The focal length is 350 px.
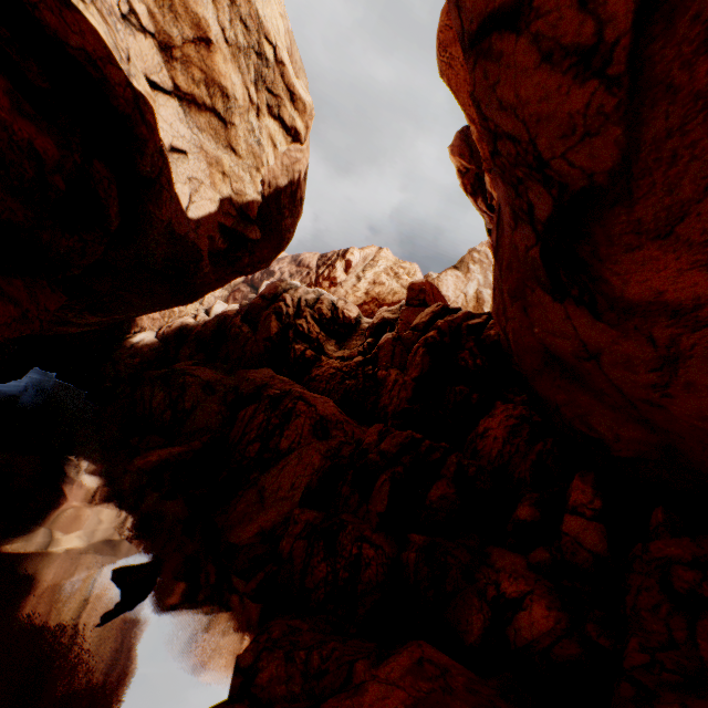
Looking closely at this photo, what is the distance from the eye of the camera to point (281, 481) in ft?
61.2

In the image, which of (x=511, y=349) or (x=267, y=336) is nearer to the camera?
(x=511, y=349)

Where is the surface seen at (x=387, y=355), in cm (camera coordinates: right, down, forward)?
(271, 13, 2847)

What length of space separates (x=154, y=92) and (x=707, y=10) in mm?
16013

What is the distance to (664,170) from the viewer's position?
430cm

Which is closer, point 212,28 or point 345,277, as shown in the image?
point 212,28

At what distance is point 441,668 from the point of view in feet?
27.0

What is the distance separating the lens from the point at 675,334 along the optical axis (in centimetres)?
607

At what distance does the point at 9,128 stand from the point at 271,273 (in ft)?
118

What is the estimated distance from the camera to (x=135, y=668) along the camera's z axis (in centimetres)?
884

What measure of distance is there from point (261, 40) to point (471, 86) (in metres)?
15.0

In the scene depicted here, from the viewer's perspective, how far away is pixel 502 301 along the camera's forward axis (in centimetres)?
1051

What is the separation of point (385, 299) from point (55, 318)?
95.2 ft

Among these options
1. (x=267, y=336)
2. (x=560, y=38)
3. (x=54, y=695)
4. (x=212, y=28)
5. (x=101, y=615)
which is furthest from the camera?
(x=267, y=336)

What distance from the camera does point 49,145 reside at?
7.32 meters

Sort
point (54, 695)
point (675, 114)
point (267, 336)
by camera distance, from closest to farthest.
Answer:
point (675, 114), point (54, 695), point (267, 336)

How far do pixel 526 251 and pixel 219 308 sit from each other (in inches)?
1472

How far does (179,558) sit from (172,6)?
19994 mm

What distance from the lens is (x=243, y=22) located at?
14.5m

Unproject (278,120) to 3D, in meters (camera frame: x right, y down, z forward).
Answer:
(-4.01, -12.39, 18.75)

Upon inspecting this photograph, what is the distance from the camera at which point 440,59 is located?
13.1 m

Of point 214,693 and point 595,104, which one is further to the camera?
point 214,693

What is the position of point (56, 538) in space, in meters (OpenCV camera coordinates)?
(-10.63, 6.59, 12.66)
